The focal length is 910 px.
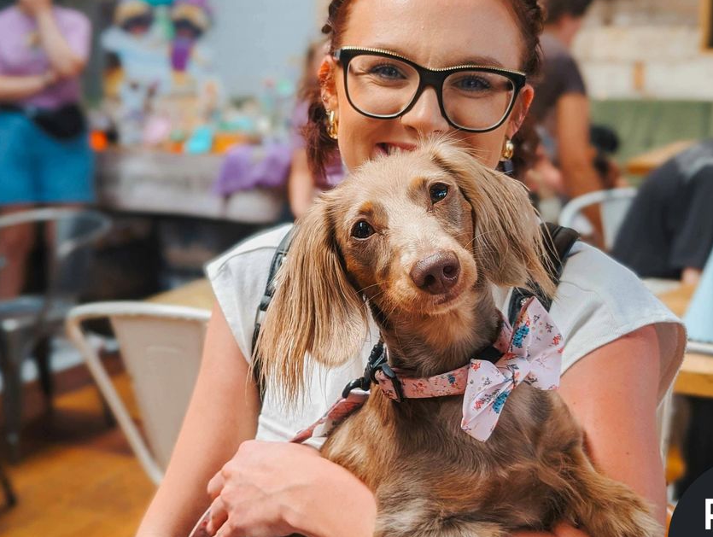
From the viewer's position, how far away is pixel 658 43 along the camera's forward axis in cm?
520

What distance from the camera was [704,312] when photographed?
1.88 meters

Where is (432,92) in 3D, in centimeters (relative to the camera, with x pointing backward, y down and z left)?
(-91, -18, -8)

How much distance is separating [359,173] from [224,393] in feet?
1.21

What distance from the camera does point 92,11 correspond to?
18.1 feet

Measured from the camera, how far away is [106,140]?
5450 millimetres

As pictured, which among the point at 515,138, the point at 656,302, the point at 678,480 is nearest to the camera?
the point at 656,302

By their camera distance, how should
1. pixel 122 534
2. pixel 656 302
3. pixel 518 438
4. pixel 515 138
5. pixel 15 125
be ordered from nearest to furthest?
pixel 518 438 < pixel 656 302 < pixel 515 138 < pixel 122 534 < pixel 15 125

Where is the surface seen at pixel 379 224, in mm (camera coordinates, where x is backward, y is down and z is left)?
(-776, -37, -20)

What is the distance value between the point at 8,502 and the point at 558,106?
246cm

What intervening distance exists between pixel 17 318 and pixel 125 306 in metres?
2.03

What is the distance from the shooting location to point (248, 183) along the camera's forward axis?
4.65m

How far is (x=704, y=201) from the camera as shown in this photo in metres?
2.53

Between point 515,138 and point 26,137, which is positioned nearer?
point 515,138

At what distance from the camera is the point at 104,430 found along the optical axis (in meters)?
3.96

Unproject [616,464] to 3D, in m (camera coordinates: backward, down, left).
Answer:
(-0.84, 0.18, -0.24)

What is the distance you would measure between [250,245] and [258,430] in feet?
0.77

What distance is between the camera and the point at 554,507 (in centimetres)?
80

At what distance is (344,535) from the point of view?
0.81 metres

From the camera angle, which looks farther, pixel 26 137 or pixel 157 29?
pixel 157 29

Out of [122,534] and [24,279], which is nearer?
[122,534]

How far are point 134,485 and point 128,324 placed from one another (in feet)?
5.62

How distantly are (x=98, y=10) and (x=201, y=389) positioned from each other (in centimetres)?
498
